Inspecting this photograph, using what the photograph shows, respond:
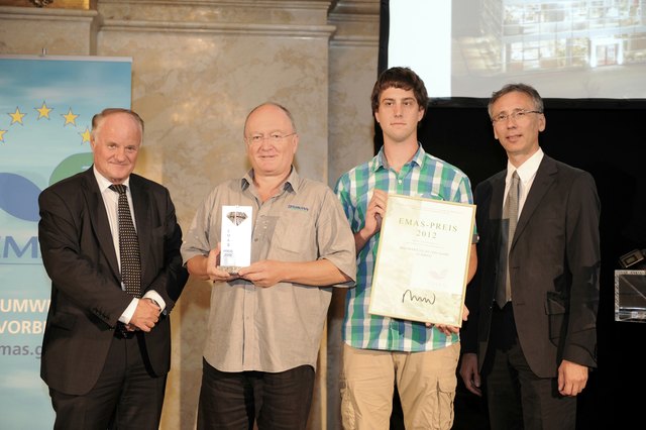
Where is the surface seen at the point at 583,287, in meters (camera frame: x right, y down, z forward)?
(0.99, 0.27, 2.65)

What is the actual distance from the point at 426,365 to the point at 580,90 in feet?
6.78

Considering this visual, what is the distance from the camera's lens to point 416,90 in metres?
2.85

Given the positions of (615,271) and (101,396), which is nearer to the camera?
(101,396)

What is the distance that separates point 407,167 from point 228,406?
1156 millimetres

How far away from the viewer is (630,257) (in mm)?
3645

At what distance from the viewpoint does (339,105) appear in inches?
164

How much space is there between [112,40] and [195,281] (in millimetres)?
1414

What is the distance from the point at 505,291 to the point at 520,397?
0.42 meters

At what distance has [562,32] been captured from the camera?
12.8 feet

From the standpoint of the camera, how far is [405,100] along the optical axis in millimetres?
2828

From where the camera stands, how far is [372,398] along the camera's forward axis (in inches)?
106

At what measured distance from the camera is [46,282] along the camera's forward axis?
3469mm

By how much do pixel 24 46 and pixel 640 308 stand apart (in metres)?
3.50

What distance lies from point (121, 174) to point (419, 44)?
6.37ft

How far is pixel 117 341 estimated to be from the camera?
2.67 m

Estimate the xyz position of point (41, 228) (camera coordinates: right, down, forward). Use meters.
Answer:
(-1.08, 0.05, 2.69)

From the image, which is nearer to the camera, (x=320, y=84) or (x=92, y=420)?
(x=92, y=420)

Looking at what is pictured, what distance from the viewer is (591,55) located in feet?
12.7

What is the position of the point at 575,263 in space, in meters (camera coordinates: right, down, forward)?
(0.98, 0.19, 2.70)
